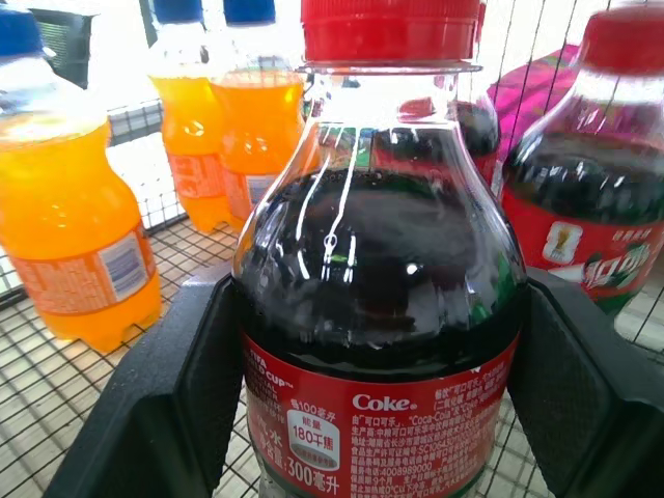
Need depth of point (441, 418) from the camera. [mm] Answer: 65
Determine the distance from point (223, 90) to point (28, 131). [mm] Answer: 101
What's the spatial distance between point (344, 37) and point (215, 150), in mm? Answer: 237
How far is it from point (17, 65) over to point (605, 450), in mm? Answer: 224
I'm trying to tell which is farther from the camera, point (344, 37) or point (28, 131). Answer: point (28, 131)
